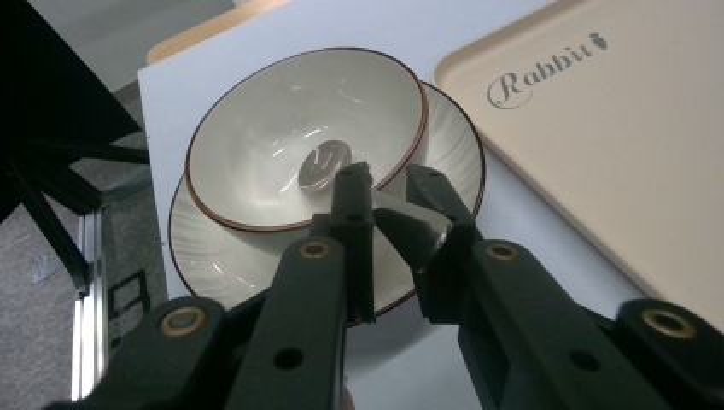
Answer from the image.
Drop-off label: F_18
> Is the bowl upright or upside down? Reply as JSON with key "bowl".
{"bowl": "upright"}
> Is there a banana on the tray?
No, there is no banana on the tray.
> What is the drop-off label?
F_18
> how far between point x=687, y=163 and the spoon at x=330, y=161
Close to 192 millimetres.
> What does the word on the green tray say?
The tray is beige, not green, and the word on it is "Rabbit".
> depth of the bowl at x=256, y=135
Somewhere near 208 millimetres.
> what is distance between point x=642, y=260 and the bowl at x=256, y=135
Just about 206 millimetres.
